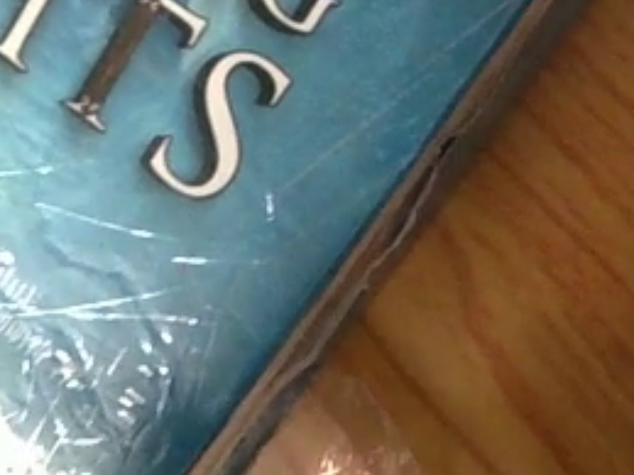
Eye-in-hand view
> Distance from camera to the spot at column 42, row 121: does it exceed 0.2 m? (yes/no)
No
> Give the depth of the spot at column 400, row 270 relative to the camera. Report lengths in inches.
4.7
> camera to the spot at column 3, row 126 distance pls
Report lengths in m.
0.108
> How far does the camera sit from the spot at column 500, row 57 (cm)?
9.7
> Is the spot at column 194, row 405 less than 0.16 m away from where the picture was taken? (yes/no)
Yes
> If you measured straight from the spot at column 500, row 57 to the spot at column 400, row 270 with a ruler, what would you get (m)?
0.032
